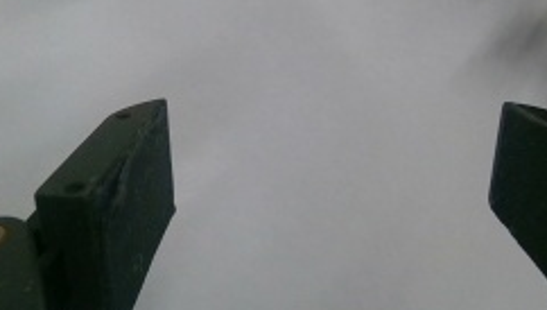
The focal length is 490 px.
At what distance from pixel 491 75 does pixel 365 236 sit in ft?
0.495

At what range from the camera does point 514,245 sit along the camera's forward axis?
242 mm

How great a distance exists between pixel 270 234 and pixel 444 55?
16.0 cm

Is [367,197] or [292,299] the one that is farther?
[367,197]

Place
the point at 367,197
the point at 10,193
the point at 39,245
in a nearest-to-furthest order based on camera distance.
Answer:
1. the point at 39,245
2. the point at 10,193
3. the point at 367,197

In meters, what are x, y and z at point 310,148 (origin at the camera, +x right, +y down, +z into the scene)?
(0.016, -0.003, 0.207)

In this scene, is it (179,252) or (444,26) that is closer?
(179,252)

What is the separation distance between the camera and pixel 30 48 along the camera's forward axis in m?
0.167

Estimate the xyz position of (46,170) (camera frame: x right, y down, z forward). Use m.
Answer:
(-0.071, 0.005, 0.155)

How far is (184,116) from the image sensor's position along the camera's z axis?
0.607ft

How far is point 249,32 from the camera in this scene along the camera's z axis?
21.5 centimetres

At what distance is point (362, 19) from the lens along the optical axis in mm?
255

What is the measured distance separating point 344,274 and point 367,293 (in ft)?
0.039

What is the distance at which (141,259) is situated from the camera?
8.6 centimetres

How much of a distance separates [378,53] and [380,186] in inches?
2.95

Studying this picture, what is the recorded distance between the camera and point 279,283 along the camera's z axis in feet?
0.581

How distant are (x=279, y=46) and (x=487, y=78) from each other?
141 millimetres

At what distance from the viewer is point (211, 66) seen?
0.199 meters

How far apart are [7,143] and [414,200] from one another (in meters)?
0.164

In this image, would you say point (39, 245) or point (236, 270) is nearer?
point (39, 245)

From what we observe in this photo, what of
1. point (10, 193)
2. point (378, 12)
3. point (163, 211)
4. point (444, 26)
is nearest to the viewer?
point (163, 211)

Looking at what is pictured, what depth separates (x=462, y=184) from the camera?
241 millimetres

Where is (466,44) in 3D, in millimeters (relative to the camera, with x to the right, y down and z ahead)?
(117, -67, 291)
